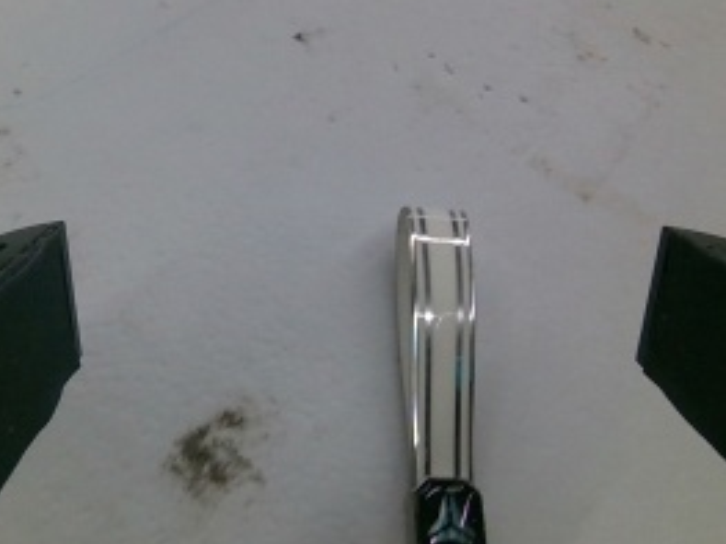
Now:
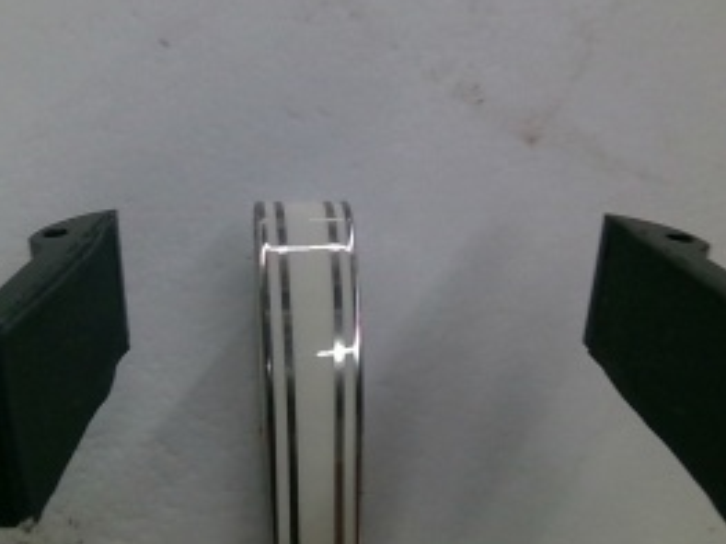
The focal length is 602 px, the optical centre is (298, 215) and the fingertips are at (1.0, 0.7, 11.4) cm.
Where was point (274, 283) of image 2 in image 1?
[420, 261]
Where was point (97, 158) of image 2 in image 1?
[287, 186]
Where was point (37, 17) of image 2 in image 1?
[249, 98]
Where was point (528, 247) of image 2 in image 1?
[586, 269]
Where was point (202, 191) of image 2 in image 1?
[357, 213]
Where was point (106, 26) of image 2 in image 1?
[293, 106]
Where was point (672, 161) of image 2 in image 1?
[692, 221]
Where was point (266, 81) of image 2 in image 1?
[399, 147]
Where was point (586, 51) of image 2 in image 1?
[625, 144]
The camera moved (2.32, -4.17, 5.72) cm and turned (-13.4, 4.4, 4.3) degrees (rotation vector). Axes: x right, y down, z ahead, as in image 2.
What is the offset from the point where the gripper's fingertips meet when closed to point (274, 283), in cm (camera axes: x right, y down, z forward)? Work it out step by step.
Same point in image 1: (420, 261)
Lens distortion: small
Without the rotation = (420, 261) rotated by (13.4, -4.4, -4.3) degrees = (371, 112)
Parallax in y = 112 - 283 = -171 px
Pixels from centre = 112 - 215 = -103 px
Depth = (focal length · move down - pixels from centre · move ahead) / parallax = (602 · (-4.17) - (-103) · 5.72) / (-171) = (-2510.34 - (-589.16)) / (-171) = -1921.18 / (-171) = 11.2 cm
Right of the camera = (x - centre x) · depth / focal length = (274 - 298) · 11.2 / 602 = -0.4 cm
Down from the camera = (y - centre y) · depth / focal length = (283 - 215) · 11.2 / 602 = 1.3 cm
From the fingertips = (right, down, depth) - fingertips = (-0.4, 1.3, 11.2) - (1.0, 0.7, 11.4) = (-1.4, 0.6, -0.2) cm
Between the fingers? yes
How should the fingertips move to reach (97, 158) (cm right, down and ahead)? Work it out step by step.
Same point in image 1: (287, 186)
Lens distortion: small
Without the rotation = (287, 186) rotated by (13.4, -4.4, -4.3) degrees = (231, 43)
Parallax in x = 231 - 97 = 134 px
Pixels from centre = 231 - 298 = -67 px
Depth = (focal length · move right - pixels from centre · move ahead) / parallax = (602 · 2.32 - (-67) · 5.72) / 134 = (1396.64 - (-383.24)) / 134 = 1779.88 / 134 = 13.3 cm
Right of the camera = (x - centre x) · depth / focal length = (97 - 298) · 13.3 / 602 = -4.4 cm
Down from the camera = (y - centre y) · depth / focal length = (158 - 215) · 13.3 / 602 = -1.3 cm
From the fingertips = (right, down, depth) - fingertips = (-4.4, -1.3, 13.3) - (1.0, 0.7, 11.4) = (-5.4, -2.0, 1.9) cm
Between the fingers? no
